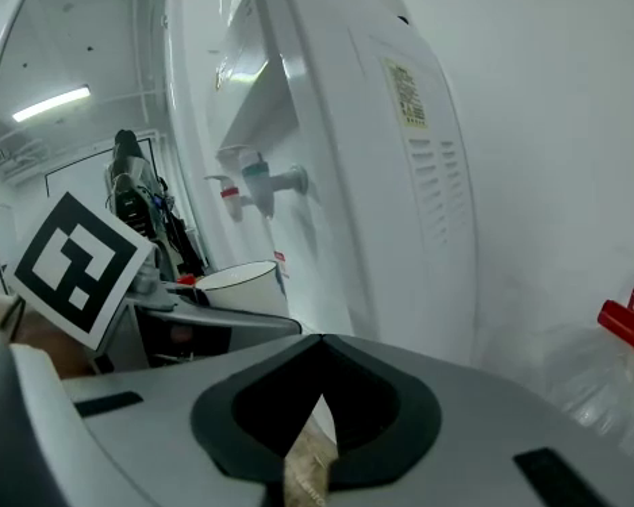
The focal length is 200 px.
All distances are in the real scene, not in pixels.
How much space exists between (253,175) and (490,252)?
14.55 inches

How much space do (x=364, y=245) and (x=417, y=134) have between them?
12.8 centimetres

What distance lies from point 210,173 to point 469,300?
0.850 m

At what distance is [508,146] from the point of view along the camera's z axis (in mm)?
197

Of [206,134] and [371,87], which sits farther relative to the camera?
[206,134]

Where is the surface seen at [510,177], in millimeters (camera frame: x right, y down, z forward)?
(283, -103, 214)

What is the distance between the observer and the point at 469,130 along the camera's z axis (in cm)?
22.9

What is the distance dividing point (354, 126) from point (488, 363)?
1.699 ft

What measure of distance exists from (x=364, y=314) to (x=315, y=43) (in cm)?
19.5

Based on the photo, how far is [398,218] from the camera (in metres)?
0.152

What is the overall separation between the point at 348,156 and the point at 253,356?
0.400ft

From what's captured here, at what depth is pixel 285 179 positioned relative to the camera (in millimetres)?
180

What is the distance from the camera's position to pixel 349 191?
0.400 ft

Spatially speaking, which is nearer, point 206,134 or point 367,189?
point 367,189

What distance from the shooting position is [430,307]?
199 mm

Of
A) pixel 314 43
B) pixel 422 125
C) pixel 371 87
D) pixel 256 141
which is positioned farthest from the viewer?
pixel 256 141

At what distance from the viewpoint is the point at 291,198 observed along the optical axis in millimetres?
216

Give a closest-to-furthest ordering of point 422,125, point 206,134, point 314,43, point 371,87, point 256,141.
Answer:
point 314,43
point 371,87
point 422,125
point 256,141
point 206,134

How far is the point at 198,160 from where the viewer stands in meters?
0.653

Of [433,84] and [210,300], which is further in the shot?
[433,84]

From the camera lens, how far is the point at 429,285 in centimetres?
19.3

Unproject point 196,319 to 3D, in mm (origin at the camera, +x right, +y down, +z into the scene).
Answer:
(-69, 39, 108)

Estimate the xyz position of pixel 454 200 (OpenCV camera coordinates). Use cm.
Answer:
(17.6, -6.4, 22.3)
